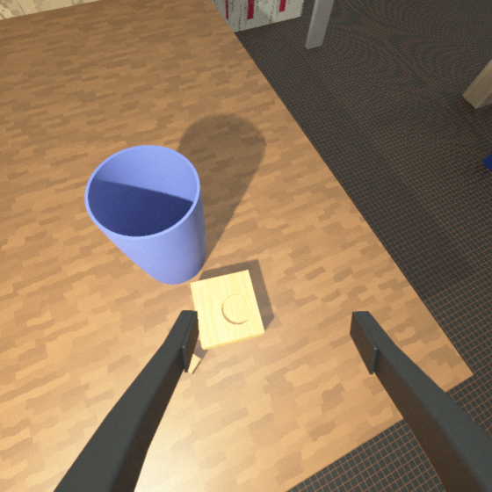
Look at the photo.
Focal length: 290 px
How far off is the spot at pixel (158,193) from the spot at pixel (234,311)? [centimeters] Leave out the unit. 21.3
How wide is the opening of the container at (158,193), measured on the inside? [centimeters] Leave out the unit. 12.1
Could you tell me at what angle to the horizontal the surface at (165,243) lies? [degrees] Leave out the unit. 89
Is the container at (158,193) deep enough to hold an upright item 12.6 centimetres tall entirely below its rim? yes
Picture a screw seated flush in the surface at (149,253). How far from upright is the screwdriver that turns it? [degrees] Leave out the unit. 89
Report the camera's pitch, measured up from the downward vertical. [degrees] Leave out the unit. 24
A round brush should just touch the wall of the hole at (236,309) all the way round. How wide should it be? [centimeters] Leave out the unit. 4.7
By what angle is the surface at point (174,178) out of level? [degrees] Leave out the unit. 89
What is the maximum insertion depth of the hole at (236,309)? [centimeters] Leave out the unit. 0.6
